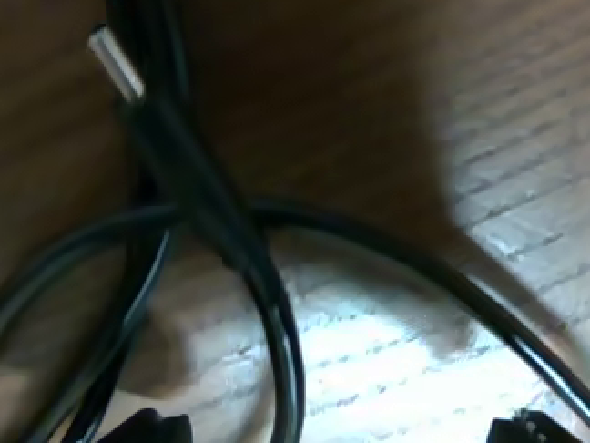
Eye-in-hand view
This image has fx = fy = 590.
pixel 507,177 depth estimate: 9 cm
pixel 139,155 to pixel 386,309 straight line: 5 cm
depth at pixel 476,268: 10 cm
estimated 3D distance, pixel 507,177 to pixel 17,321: 8 cm
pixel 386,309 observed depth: 10 cm
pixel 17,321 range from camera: 10 cm
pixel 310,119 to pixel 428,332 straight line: 4 cm
